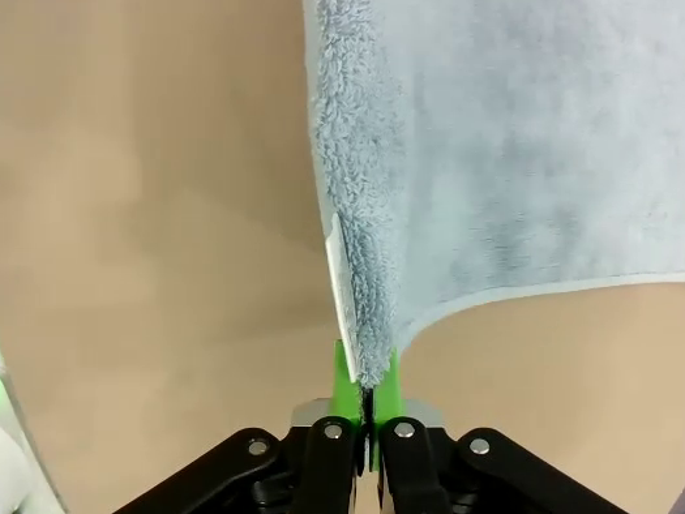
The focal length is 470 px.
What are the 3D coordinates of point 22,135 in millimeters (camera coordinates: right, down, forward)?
(-157, -59, 190)

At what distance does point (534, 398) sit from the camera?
0.930ft

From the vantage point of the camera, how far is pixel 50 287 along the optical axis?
0.722ft

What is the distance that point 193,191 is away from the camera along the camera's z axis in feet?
0.694

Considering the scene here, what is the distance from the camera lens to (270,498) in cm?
9.6

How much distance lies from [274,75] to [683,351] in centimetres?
34.3

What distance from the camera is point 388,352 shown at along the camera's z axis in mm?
134

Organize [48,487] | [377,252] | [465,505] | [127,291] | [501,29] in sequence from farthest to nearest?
[48,487] → [127,291] → [501,29] → [377,252] → [465,505]

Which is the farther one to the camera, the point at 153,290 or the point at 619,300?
the point at 619,300

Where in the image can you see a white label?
[337,272]

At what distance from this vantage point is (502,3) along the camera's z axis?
0.192 meters

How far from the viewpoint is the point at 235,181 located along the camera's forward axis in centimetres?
21.2

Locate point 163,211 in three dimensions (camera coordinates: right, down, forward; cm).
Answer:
(-8.5, -2.1, 21.4)

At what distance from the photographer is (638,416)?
0.311m

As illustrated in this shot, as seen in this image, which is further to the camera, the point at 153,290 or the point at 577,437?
the point at 577,437

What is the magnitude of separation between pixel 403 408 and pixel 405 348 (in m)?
0.140

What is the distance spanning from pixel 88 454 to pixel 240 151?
22.4 centimetres

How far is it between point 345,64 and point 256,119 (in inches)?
3.05
